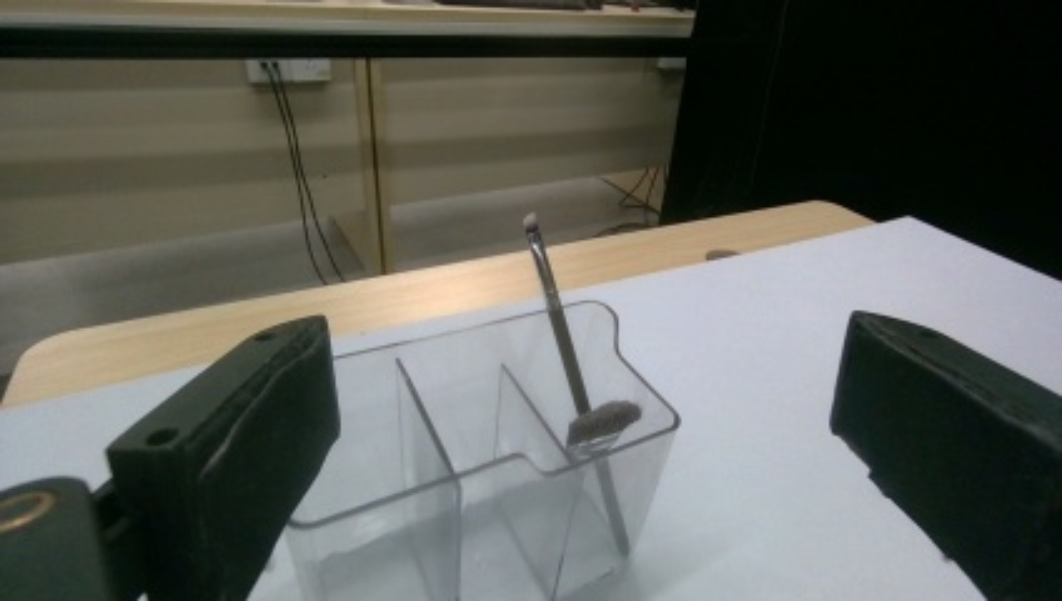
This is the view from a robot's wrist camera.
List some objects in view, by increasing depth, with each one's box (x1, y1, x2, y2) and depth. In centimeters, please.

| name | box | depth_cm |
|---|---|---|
| makeup brush | [523, 213, 641, 556] | 14.7 |
| clear plastic organizer | [286, 303, 679, 601] | 14.7 |
| black cable | [263, 63, 346, 285] | 114.9 |
| white power outlet | [245, 58, 331, 85] | 117.2 |

